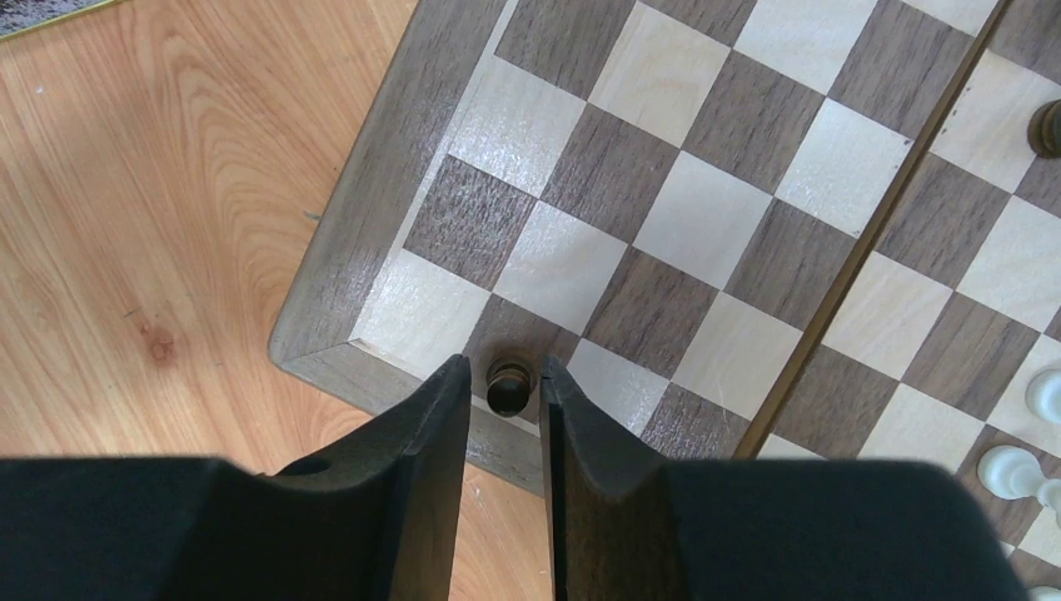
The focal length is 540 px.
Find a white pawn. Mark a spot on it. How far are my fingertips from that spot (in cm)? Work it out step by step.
Where the fingertips would meet: at (504, 368), depth ≈ 14.9 cm
White pawn: at (1007, 470), depth ≈ 15.7 cm
Forward = object depth - fingertip depth = 15.7 - 14.9 = 0.8 cm
Right of the fingertips ≈ 14.8 cm
Down from the fingertips ≈ 3.1 cm
Total distance = √(forward² + right² + down²) = √(0.8² + 14.8² + 3.1²) = 15.1 cm
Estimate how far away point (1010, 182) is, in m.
0.152
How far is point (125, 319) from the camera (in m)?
0.191
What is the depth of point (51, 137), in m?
0.184
